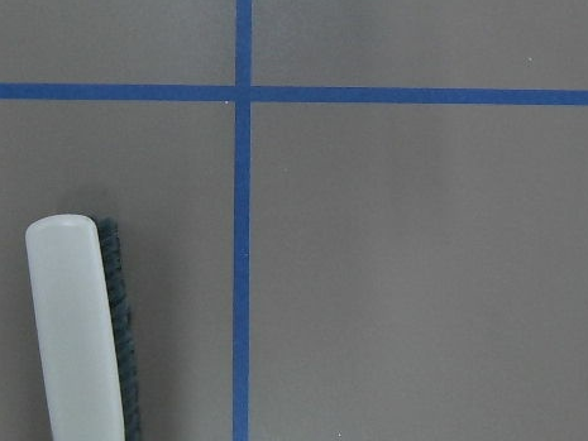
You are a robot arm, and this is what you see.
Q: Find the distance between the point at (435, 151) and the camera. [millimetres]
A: Its depth is about 378 mm.
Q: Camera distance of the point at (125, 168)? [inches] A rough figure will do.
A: 15 in.
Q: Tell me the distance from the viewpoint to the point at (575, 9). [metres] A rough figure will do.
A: I'd estimate 0.39 m.
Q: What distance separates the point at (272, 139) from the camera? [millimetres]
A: Maybe 376 mm.
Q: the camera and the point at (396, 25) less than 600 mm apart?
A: Yes
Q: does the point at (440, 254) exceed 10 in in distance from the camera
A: Yes
